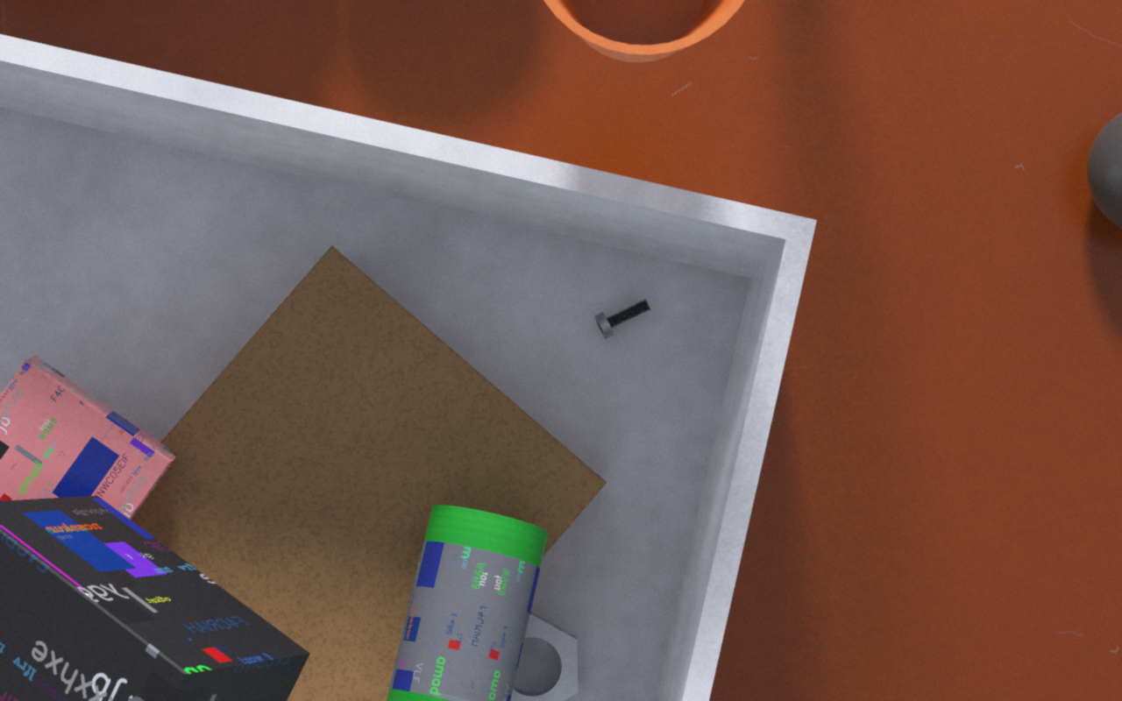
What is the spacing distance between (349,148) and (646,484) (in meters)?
0.22

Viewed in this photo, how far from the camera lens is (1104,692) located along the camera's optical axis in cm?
105.7

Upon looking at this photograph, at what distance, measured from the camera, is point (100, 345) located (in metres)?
1.06

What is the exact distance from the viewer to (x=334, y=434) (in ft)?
3.33

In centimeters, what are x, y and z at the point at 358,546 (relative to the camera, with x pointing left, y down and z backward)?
(8.4, 8.2, -101.4)

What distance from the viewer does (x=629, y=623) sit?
1056mm

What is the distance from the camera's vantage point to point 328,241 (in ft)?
3.50

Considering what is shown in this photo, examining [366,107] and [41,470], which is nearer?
[41,470]

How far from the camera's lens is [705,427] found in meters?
1.06

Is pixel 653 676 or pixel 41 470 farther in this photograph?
pixel 653 676

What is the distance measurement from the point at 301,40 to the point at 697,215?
255 millimetres

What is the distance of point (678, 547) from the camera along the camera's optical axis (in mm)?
1058

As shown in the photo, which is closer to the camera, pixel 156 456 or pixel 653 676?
pixel 156 456

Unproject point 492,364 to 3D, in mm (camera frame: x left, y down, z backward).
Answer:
(30, 6, -1062)

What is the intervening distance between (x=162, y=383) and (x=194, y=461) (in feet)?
0.20

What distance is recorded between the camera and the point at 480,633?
37.74 inches

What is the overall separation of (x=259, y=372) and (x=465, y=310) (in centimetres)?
10.0
